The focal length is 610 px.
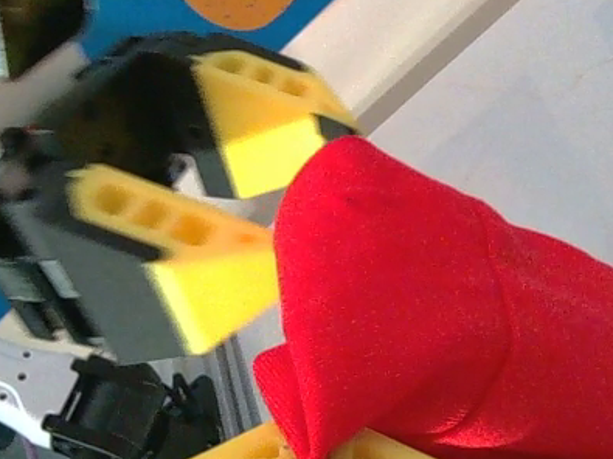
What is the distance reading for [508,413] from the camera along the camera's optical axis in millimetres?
107

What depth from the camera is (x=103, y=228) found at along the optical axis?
0.503 feet

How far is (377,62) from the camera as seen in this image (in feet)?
2.43

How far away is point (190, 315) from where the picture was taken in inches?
6.18

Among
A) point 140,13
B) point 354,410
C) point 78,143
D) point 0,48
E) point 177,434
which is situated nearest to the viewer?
point 354,410

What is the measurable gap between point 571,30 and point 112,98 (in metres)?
0.53

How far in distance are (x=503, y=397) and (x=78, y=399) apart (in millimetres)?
415

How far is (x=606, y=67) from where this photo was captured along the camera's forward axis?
0.53 m

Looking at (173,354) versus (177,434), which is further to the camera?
(177,434)

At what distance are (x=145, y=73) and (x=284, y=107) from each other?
53 millimetres

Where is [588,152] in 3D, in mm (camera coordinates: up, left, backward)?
(61, -224, -479)

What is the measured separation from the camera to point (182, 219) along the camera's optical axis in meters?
0.16

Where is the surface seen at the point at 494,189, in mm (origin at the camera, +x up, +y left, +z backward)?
(34, -161, -523)

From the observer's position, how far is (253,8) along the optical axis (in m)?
0.67

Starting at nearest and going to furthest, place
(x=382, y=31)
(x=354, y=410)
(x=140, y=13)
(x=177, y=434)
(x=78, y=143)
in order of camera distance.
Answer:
(x=354, y=410), (x=78, y=143), (x=177, y=434), (x=140, y=13), (x=382, y=31)

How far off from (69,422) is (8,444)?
458mm

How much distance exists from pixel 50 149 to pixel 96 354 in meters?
0.33

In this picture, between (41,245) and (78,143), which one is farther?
(78,143)

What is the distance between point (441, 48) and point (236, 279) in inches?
25.67

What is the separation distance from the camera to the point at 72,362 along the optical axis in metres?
0.47

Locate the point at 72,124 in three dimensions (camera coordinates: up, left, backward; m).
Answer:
(0.032, 0.071, -0.185)

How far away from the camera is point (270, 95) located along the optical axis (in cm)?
20.5

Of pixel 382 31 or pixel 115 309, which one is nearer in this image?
pixel 115 309
